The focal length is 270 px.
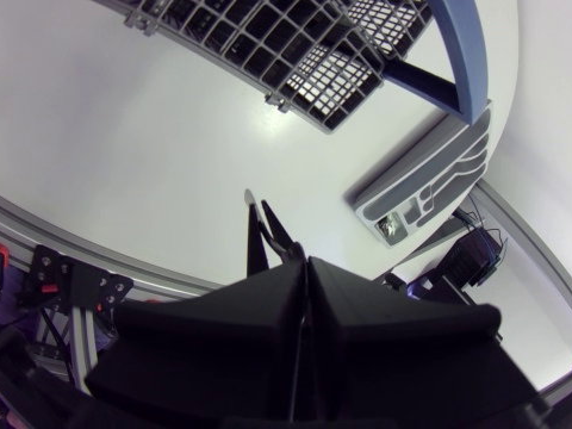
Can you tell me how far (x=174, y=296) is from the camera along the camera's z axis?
0.414 m

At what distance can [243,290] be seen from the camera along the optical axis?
6.4 centimetres

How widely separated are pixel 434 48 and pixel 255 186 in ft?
1.142

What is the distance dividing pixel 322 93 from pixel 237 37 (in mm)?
77

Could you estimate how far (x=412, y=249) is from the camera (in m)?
0.873

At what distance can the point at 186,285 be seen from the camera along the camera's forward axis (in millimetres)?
435

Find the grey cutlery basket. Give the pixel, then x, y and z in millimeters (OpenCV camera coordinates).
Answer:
(293,48), at (3, -102, 144)

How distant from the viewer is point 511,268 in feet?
4.919

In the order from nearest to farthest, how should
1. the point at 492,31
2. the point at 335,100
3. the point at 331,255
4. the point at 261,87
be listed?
1. the point at 261,87
2. the point at 335,100
3. the point at 492,31
4. the point at 331,255

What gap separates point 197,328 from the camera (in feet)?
0.131

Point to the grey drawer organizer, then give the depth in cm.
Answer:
(421, 185), 48.7 cm

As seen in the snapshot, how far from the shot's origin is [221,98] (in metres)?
0.261

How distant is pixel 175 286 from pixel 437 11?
1.495 ft

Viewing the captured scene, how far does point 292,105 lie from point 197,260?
1.114 ft

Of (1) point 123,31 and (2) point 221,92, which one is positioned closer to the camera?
(1) point 123,31

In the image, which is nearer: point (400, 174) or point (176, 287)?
point (176, 287)

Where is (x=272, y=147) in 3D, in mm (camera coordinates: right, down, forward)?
(-18, -86, 337)

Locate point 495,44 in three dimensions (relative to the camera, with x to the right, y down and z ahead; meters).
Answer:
(0.422, -0.340, 0.341)

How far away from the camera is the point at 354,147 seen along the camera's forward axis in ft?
1.301
